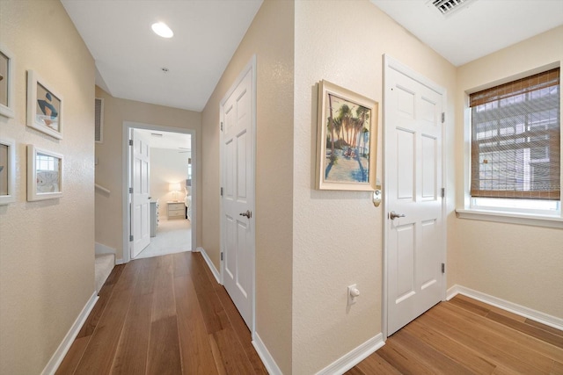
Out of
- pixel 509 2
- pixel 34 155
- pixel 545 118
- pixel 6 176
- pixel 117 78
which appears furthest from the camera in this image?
pixel 117 78

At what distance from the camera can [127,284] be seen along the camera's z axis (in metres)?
2.23

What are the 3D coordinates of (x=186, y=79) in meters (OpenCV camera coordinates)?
(-1.15, -1.31, 2.34)

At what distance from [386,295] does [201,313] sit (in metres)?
1.58

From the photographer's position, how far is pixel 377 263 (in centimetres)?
139

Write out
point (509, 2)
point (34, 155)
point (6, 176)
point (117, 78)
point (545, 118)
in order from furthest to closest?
point (117, 78), point (545, 118), point (509, 2), point (34, 155), point (6, 176)

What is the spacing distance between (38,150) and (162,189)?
20.0 feet

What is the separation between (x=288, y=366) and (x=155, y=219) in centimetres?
443

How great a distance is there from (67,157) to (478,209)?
148 inches

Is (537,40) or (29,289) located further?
(537,40)

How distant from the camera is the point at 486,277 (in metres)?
1.91

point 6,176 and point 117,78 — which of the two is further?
point 117,78

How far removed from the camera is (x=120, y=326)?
1579mm

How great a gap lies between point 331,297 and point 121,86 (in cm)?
336

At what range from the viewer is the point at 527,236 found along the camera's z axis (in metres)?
1.69

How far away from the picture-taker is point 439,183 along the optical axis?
186 cm

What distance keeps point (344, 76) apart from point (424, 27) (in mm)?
1023

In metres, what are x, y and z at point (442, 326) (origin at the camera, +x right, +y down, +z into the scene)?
(1.32, 1.15, 1.59)

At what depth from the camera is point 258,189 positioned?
139cm

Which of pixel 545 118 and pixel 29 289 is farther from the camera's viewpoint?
pixel 545 118

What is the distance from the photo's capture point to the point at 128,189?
2.88 m

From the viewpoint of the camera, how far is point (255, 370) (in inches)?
47.6

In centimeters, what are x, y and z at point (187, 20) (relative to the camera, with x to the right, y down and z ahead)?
(-73, -130, 150)
